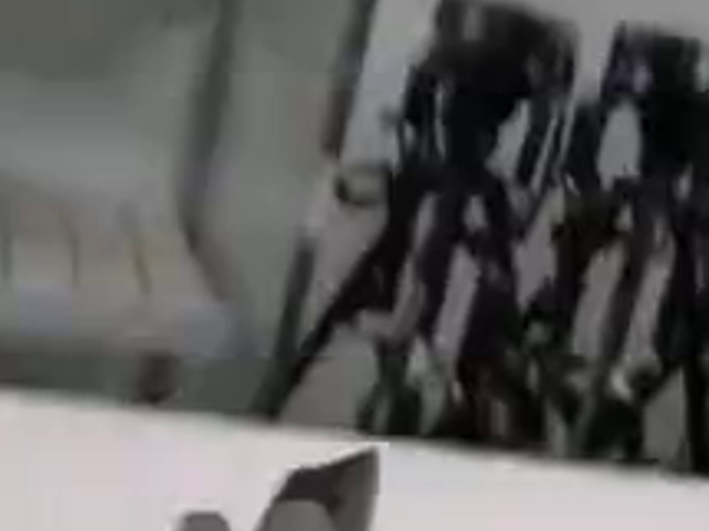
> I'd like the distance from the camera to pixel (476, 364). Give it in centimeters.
Approx. 110.8 cm
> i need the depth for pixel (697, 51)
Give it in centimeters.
Approx. 121.3 cm
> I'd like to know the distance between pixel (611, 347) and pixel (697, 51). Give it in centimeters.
Approx. 36.5 cm
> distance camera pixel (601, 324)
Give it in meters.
Approx. 1.273 m
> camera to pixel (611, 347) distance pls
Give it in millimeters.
Approx. 1285 mm
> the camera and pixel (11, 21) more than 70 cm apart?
Yes
